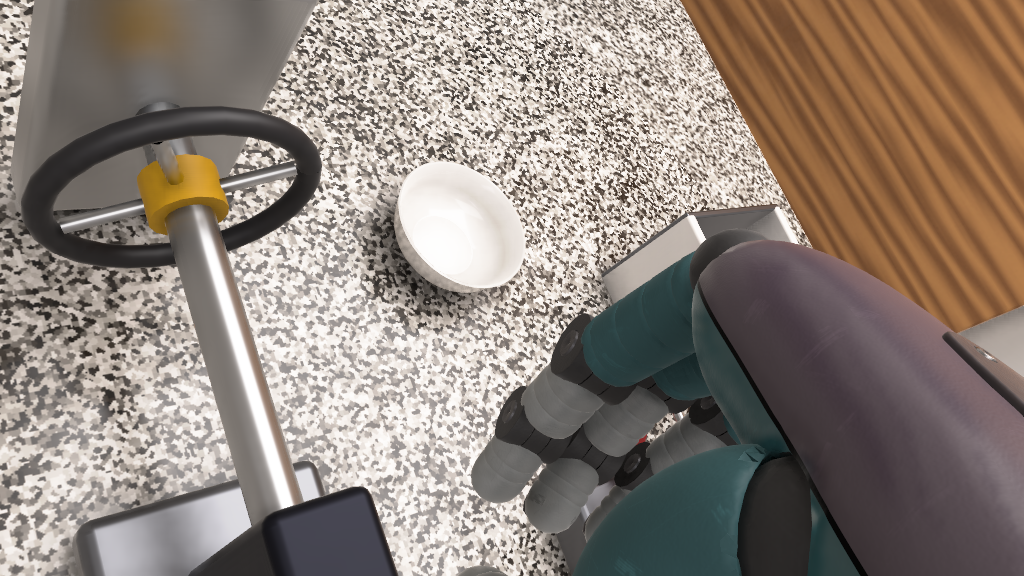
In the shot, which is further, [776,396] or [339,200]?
[339,200]

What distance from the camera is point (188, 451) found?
0.564 m

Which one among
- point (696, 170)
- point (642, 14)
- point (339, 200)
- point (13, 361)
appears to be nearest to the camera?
point (13, 361)

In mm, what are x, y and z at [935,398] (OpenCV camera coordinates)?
(47, 12, 89)

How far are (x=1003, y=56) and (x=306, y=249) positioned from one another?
163.9 centimetres

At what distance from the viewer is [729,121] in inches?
47.47

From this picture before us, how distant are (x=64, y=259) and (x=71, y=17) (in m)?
0.226

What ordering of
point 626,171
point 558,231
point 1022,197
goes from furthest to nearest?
1. point 1022,197
2. point 626,171
3. point 558,231

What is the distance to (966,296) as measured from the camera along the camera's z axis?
1794 mm

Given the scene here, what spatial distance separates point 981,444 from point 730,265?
0.052 m

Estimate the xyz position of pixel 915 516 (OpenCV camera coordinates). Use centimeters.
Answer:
(4.0, 2.2, 7.8)

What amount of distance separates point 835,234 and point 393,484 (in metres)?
1.679

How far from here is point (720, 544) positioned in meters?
0.093

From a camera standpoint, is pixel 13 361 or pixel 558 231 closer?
pixel 13 361

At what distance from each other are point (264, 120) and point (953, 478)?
1.410 ft

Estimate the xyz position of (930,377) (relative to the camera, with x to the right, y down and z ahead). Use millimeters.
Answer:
(49, 10, 92)

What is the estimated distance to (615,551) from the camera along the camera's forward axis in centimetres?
10.5

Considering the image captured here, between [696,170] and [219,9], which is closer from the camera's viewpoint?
[219,9]

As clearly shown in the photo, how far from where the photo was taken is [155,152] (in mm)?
436

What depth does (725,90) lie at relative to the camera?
1243mm

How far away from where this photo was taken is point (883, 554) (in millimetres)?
78

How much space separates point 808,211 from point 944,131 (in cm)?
37.5

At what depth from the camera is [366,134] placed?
2.595 feet
